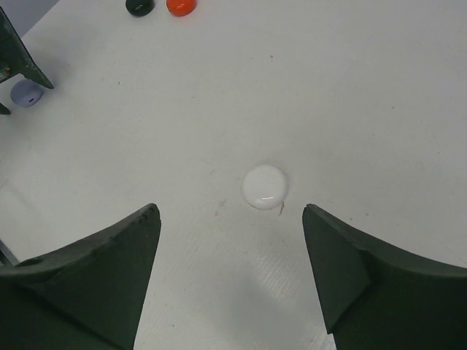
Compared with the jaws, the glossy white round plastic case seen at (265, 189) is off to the right.
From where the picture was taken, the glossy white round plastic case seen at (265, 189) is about 0.310 m away.
